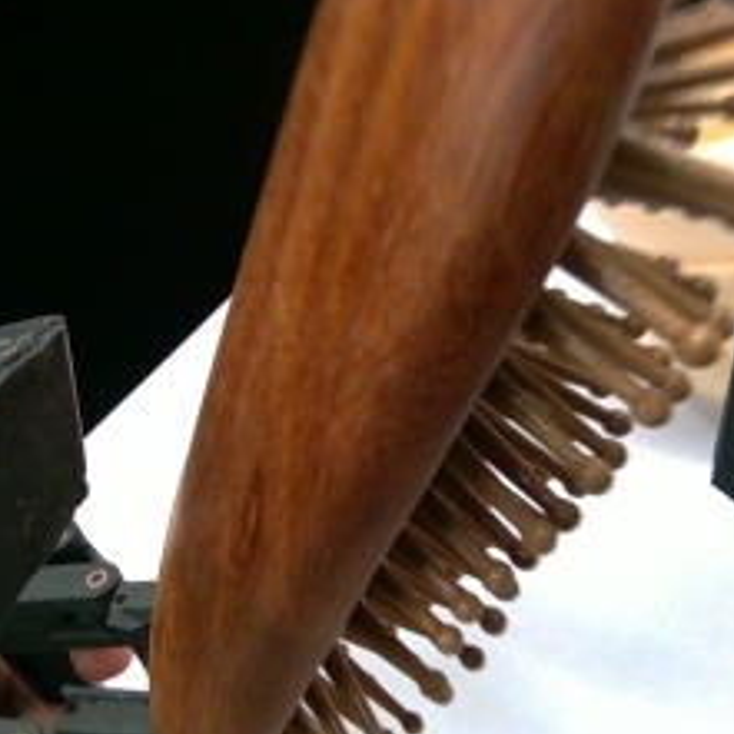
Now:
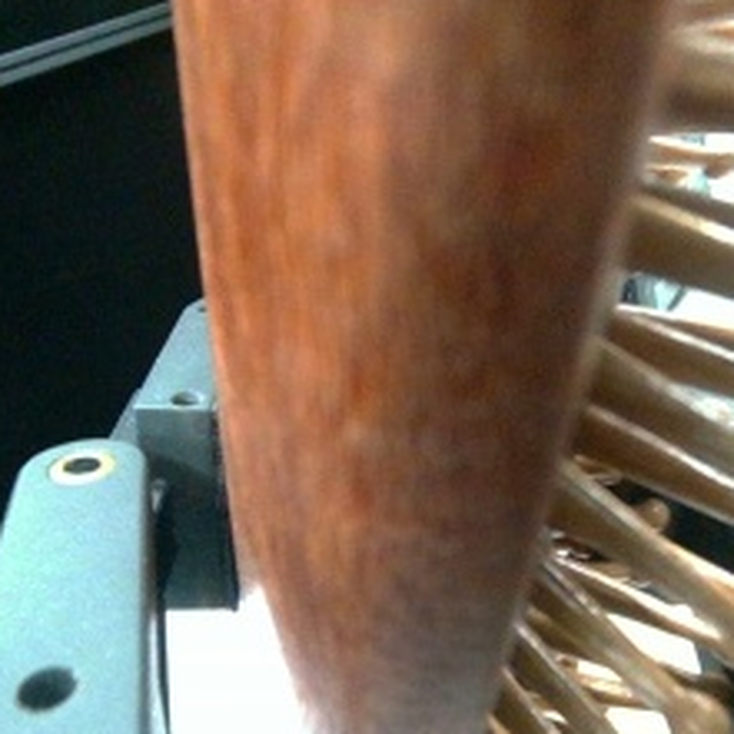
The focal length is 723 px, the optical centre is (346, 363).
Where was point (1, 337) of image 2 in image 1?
[110, 212]
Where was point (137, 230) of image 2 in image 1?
[214, 82]
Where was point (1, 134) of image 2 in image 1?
[65, 3]
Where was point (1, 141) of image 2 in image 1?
[66, 11]
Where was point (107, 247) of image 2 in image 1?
[189, 105]
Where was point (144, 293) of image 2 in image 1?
[234, 147]
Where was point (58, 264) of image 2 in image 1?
[146, 130]
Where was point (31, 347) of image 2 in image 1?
[140, 218]
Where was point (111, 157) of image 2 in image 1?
[173, 9]
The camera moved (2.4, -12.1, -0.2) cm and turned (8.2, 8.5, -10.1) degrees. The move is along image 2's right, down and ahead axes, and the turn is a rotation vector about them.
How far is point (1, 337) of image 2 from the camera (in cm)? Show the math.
Match in image 1: (110, 212)
Lens distortion: small
With the camera's turn undone = (110, 212) rotated by (-8.2, -8.5, 10.1) degrees = (15, 262)
Disparity in y = 262 - 337 = -75 px
Pixels from centre = 262 - 363 = -101 px
Depth = (focal length * move down - pixels from centre * move ahead) / disparity = (723 * (-12.1) - (-101) * (-0.2)) / (-75) = (-8748.3 - 20.2) / (-75) = -8768.5 / (-75) = 116.9 cm
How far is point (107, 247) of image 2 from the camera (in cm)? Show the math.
Match in image 1: (189, 105)
Lens distortion: small
With the camera's turn undone = (189, 105) rotated by (-8.2, -8.5, 10.1) degrees = (121, 176)
Disparity in y = 176 - 247 = -71 px
Pixels from centre = 176 - 363 = -187 px
Depth = (focal length * move down - pixels from centre * move ahead) / disparity = (723 * (-12.1) - (-187) * (-0.2)) / (-71) = (-8748.3 - 37.4) / (-71) = -8785.7 / (-71) = 123.7 cm
